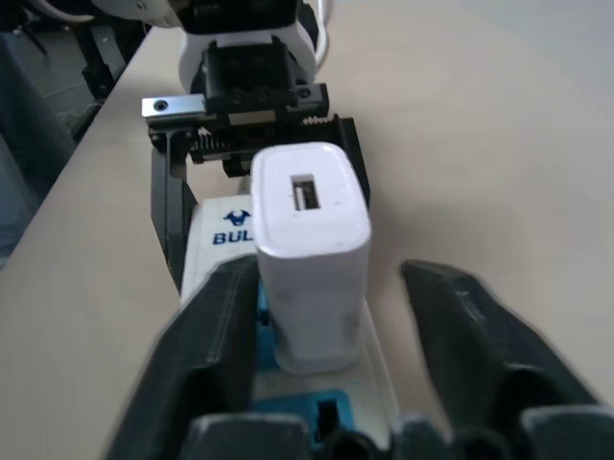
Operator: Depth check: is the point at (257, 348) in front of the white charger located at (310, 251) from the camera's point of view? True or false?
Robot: false
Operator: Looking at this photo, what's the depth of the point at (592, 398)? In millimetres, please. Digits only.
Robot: 60
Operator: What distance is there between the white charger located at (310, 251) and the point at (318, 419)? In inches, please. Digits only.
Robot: 1.8
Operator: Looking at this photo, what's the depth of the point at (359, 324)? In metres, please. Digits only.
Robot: 0.092
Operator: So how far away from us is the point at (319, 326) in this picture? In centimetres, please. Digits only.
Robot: 8.9
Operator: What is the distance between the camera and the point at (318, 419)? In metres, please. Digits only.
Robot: 0.092
